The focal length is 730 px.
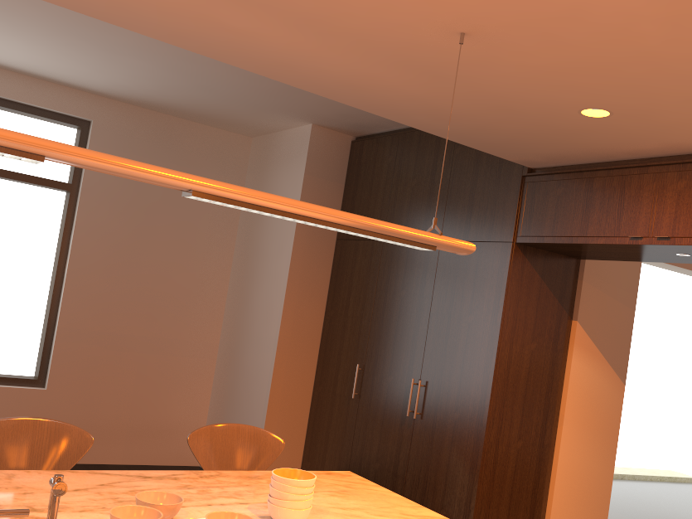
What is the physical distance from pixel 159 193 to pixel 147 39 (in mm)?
2067

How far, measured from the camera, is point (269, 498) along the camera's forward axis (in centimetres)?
222

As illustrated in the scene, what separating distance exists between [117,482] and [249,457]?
0.74 meters

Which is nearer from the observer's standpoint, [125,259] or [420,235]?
[420,235]

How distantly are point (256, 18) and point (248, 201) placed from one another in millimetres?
970

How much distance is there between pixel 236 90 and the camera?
524 cm

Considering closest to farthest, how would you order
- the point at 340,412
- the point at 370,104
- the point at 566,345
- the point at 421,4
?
the point at 421,4
the point at 370,104
the point at 566,345
the point at 340,412

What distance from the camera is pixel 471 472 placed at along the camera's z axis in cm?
439

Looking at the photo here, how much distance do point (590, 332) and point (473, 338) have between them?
841mm

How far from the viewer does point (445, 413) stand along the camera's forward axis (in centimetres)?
465

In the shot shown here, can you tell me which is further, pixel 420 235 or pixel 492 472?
pixel 492 472

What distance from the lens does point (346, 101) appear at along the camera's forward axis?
3.62m

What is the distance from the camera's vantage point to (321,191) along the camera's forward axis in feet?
19.4

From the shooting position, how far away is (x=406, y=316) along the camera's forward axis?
16.8 ft

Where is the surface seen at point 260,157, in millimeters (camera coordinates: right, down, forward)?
(-756, -898, 6520)

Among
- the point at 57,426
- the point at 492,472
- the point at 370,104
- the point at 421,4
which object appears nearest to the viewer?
the point at 421,4

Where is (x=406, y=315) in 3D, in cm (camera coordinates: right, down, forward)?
(42, 39, 512)

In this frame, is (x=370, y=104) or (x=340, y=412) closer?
(x=370, y=104)

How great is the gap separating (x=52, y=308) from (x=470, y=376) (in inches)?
136

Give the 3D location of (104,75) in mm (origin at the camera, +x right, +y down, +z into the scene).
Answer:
(-1761, -1341, 5362)

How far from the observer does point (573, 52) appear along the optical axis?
2578 millimetres

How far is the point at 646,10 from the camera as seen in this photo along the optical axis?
7.15ft

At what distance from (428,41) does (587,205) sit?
5.80 feet
